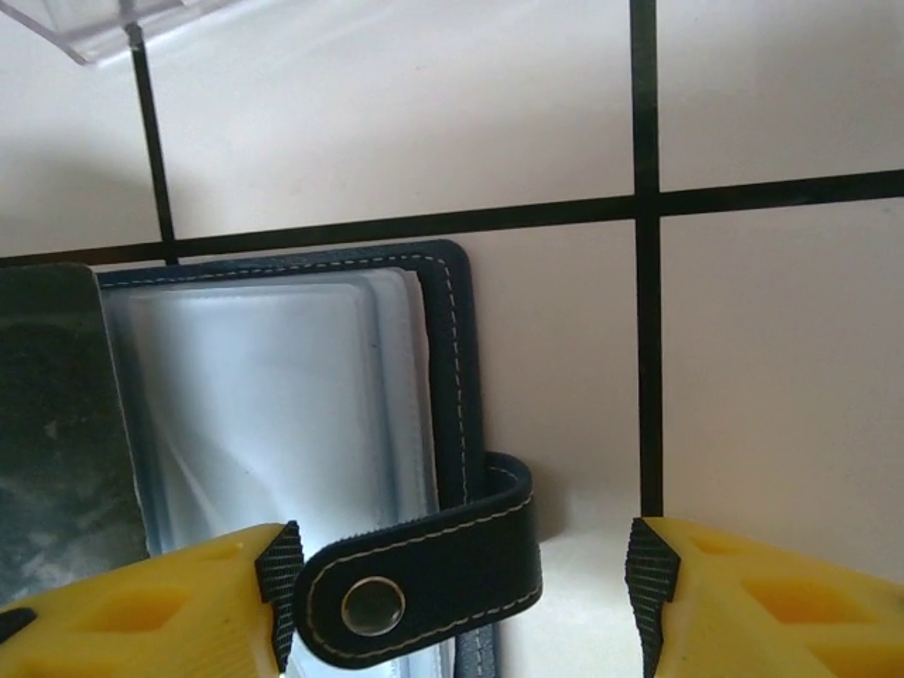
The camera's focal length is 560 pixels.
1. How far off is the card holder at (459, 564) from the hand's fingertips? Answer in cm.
0.4 cm
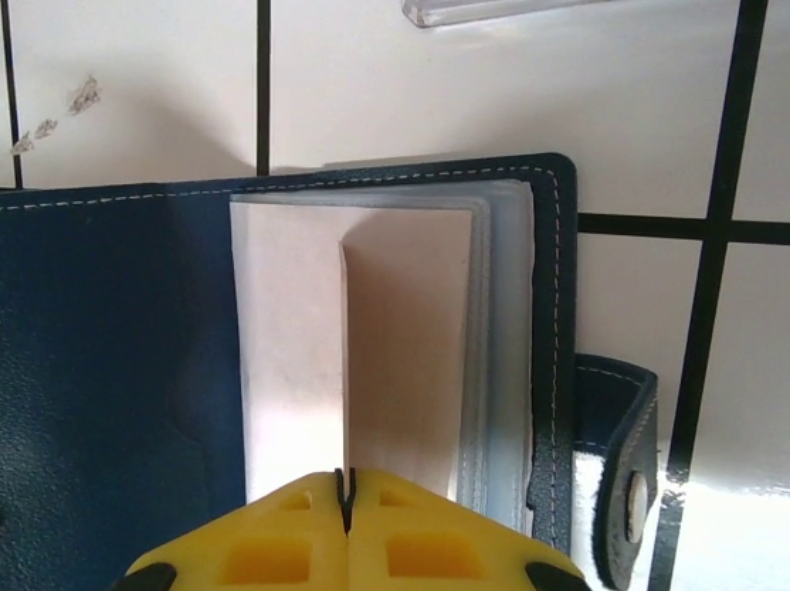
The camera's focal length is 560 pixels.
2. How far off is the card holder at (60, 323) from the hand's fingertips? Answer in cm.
7.0 cm
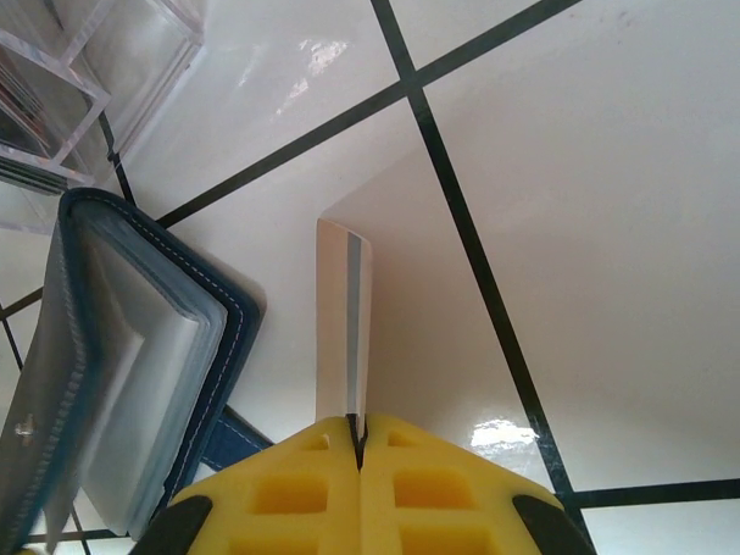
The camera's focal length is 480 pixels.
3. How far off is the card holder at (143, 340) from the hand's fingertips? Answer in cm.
7.2 cm
